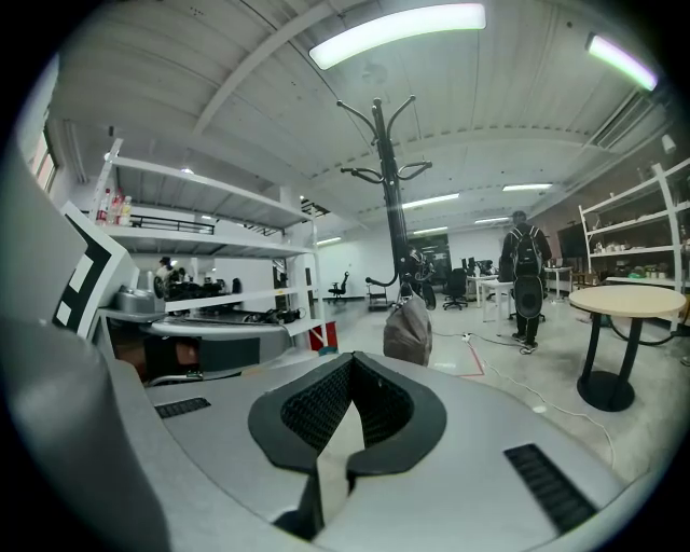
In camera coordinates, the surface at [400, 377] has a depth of 7 cm.
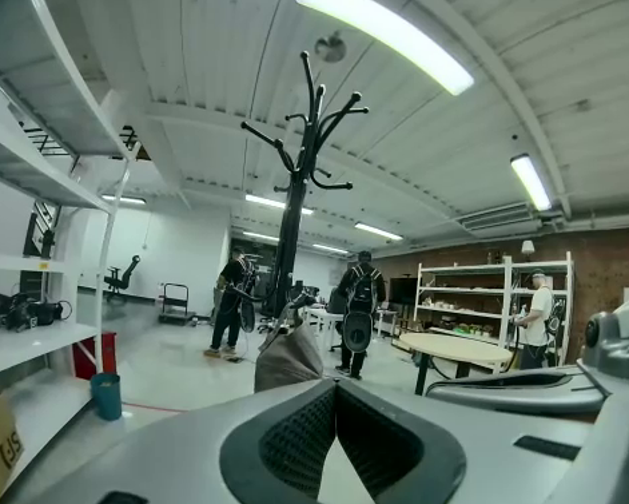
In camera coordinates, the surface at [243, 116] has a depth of 211 cm.
